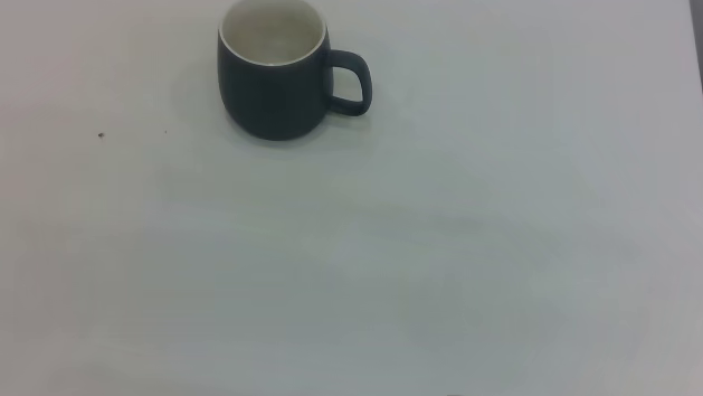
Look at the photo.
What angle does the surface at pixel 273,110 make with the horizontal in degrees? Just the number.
86
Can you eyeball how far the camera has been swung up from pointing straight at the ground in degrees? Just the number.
33
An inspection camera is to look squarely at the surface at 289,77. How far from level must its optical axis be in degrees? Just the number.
6
